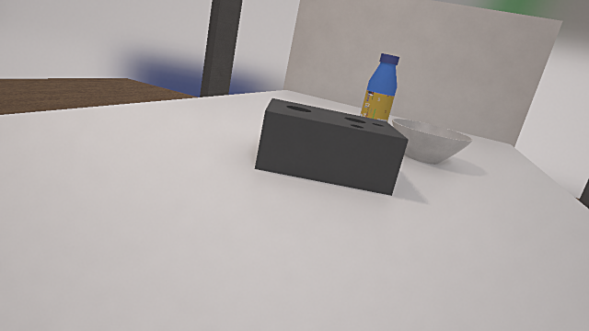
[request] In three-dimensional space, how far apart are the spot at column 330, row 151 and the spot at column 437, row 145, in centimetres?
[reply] 24.4
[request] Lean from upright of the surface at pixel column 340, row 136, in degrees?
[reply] 0
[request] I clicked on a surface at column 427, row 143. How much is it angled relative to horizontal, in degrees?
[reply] 55
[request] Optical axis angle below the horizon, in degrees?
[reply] 17
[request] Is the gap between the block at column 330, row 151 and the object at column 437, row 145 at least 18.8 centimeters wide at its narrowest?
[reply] no
